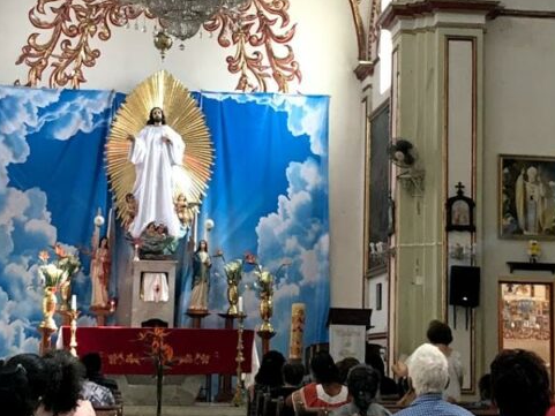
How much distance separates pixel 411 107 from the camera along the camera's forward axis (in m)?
13.2

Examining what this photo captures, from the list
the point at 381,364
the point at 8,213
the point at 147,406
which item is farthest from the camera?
the point at 8,213

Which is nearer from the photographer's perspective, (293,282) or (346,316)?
(346,316)

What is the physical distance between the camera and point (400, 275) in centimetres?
1297

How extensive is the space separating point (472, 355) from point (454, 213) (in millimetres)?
1559

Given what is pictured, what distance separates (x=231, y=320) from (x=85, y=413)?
1091 cm

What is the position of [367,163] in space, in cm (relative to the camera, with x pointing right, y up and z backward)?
(137, 68, -1752)

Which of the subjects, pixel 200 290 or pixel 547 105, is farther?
pixel 200 290

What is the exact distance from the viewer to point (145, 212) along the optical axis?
54.3 ft

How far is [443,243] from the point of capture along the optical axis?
41.7 ft

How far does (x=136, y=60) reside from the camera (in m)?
17.7

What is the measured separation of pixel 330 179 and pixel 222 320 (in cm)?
273

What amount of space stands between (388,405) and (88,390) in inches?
92.8

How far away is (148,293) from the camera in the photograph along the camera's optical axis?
16134 mm

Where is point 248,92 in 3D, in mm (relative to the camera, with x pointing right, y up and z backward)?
(-441, 1767, -17689)

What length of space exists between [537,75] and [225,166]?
5.58 m

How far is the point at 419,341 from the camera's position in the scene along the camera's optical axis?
12777 millimetres

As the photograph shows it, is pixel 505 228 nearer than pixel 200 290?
Yes

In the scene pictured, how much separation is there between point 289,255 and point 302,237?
1.10 feet

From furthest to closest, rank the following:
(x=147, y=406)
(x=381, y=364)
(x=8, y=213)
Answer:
(x=8, y=213)
(x=147, y=406)
(x=381, y=364)

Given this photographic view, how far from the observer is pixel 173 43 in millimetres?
17826

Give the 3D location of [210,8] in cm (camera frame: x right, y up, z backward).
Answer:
(-70, 210, -1213)

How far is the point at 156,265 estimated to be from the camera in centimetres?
1623
